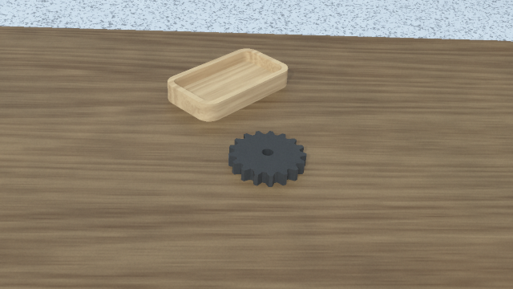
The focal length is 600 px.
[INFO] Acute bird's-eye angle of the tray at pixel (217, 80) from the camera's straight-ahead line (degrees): 42
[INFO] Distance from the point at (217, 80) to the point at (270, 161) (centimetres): 9.6
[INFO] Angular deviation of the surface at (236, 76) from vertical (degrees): 90
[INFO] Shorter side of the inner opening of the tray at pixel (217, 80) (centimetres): 3.4
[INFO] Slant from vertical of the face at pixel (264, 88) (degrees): 0
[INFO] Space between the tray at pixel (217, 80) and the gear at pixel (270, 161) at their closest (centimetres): 2.9
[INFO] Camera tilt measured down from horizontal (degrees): 35
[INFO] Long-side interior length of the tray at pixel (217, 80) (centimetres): 6.7
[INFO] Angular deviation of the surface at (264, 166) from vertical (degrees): 90
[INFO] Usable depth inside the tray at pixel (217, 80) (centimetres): 0.8
